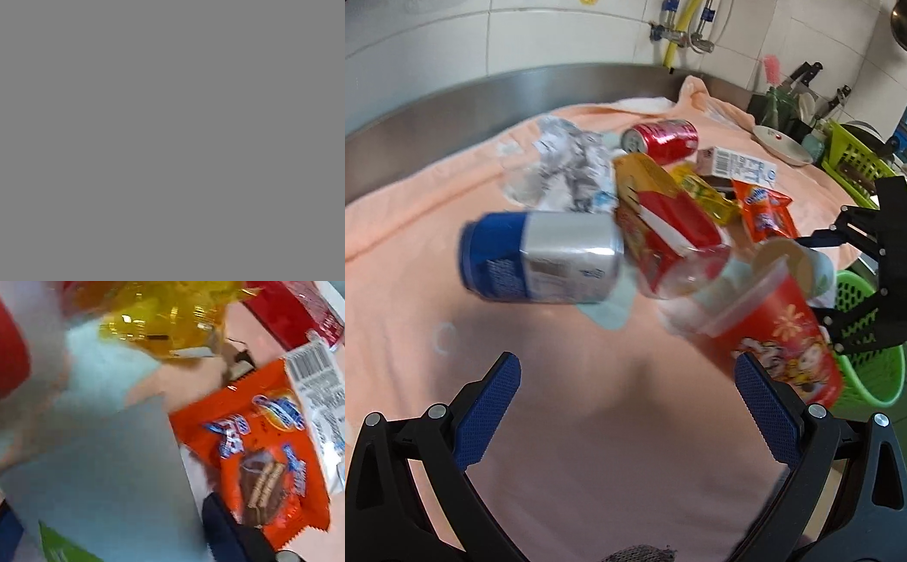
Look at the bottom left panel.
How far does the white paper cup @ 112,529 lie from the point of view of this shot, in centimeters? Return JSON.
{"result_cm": 8.4}
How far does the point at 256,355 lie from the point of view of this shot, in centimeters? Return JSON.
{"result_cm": 25.0}
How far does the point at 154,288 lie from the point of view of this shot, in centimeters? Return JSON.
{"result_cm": 14.7}
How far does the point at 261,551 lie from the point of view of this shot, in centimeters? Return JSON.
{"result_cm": 8.5}
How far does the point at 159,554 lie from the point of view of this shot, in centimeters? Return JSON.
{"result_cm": 9.2}
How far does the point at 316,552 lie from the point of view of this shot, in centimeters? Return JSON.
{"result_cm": 22.0}
